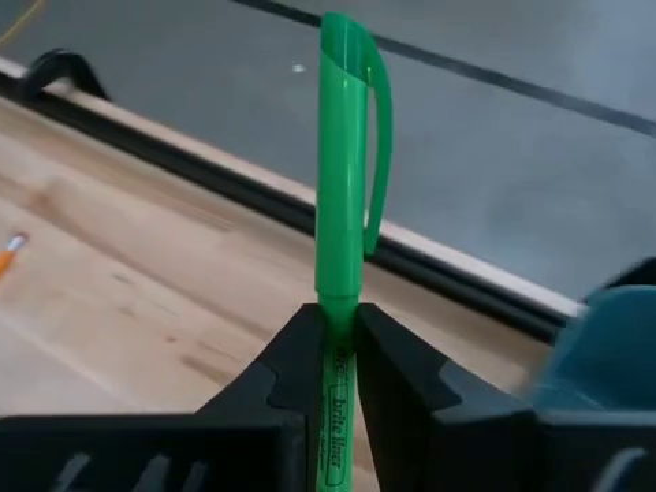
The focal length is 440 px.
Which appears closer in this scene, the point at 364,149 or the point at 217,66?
the point at 364,149

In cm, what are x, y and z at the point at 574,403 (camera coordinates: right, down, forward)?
(16.6, 10.7, 30.8)

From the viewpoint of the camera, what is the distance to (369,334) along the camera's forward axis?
0.291 feet

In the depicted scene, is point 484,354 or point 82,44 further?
point 82,44

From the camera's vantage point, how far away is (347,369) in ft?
0.348

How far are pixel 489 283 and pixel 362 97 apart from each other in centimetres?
28.9

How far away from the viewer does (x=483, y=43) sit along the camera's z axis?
6.272 ft

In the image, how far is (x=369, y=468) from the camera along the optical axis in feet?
0.979

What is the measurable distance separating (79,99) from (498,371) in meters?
0.468

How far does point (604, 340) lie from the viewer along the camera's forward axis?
0.268 m

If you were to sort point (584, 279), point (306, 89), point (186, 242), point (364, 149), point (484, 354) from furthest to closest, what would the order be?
point (306, 89)
point (584, 279)
point (186, 242)
point (484, 354)
point (364, 149)

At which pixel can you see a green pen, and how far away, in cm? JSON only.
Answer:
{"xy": [345, 166], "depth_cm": 10.0}

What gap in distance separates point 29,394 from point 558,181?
65.32 inches

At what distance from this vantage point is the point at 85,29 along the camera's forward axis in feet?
6.296

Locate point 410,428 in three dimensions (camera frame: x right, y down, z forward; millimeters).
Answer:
(12, 27, 67)

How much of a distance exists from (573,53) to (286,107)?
4.010 feet

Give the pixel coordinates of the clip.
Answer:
[381, 141]

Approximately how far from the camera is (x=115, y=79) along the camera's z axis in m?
1.772

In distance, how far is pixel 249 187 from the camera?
398 millimetres
